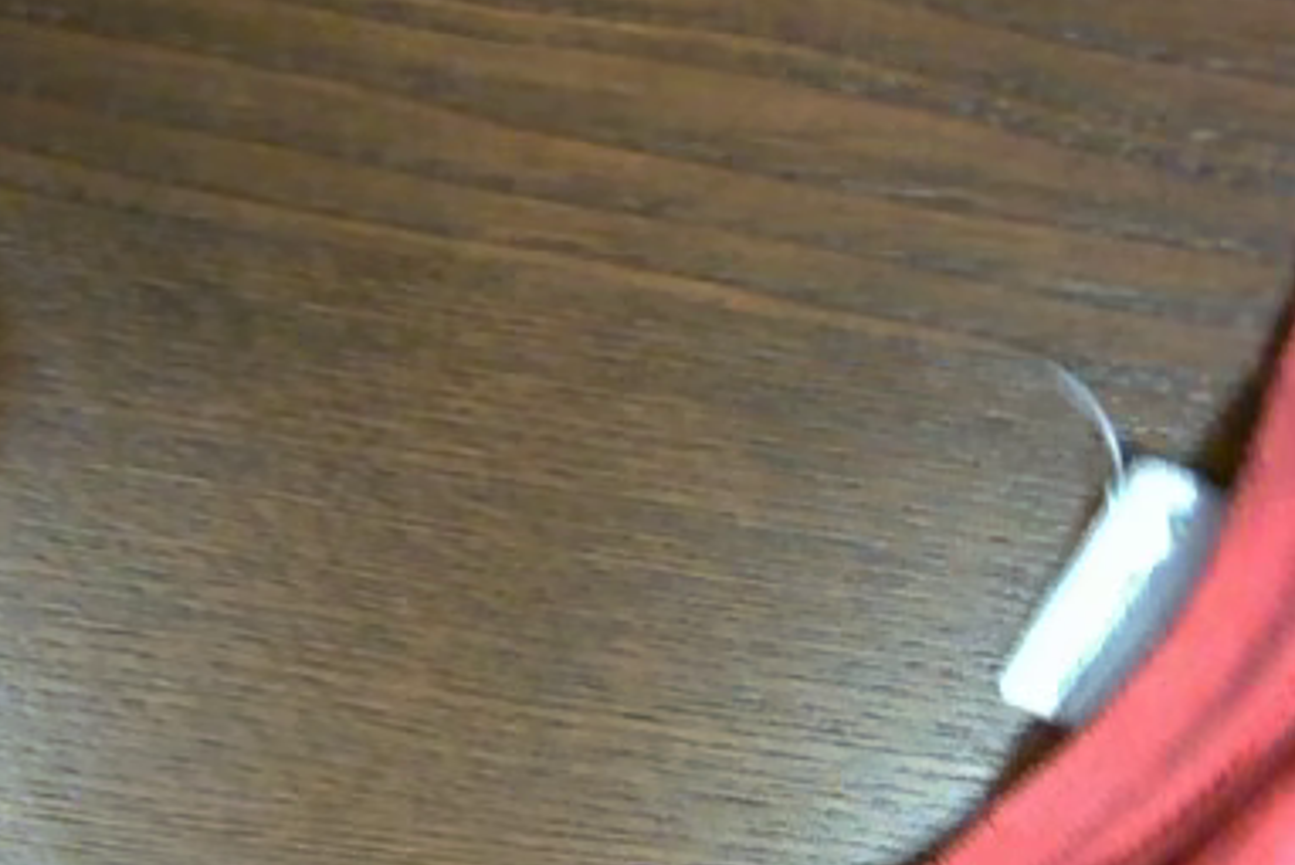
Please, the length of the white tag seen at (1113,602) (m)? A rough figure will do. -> roughly 0.03 m
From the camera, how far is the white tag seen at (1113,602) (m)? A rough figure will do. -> roughly 0.13 m
